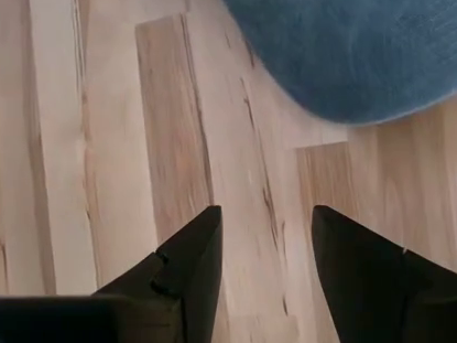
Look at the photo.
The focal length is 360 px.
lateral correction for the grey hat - right
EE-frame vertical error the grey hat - up by 45 mm
